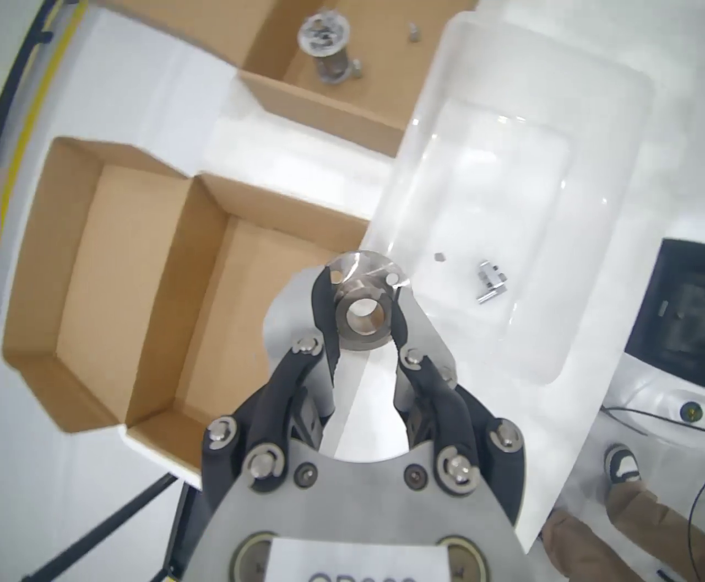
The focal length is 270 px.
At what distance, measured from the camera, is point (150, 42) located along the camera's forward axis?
0.959 m

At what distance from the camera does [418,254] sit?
32.2cm

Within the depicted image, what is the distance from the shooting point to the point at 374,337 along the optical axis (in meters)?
0.140

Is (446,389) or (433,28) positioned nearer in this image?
(446,389)

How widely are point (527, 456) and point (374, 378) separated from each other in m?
0.207

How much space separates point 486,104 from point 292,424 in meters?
0.406

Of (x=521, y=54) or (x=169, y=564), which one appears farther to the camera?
(x=169, y=564)

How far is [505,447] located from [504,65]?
436 mm

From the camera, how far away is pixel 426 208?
0.321m

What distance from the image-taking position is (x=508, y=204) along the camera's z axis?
309mm

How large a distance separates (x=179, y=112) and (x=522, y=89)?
111.7cm

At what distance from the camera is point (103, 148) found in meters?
0.299

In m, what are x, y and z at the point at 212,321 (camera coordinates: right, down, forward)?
(-0.184, 0.039, 0.350)

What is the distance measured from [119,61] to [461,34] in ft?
4.890

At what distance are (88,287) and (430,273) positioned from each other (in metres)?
0.444

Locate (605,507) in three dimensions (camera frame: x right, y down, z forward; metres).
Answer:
(0.842, 0.705, 0.758)

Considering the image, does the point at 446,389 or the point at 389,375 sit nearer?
the point at 446,389

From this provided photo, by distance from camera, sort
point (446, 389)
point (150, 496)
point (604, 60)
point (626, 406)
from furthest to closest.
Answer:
point (626, 406)
point (150, 496)
point (604, 60)
point (446, 389)

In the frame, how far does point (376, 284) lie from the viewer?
0.133m

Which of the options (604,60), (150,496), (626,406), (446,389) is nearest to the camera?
(446,389)

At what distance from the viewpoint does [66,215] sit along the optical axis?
331mm

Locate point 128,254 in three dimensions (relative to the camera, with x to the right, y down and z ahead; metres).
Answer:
(-0.272, -0.047, 0.312)

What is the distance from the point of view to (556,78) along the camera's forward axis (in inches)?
11.89
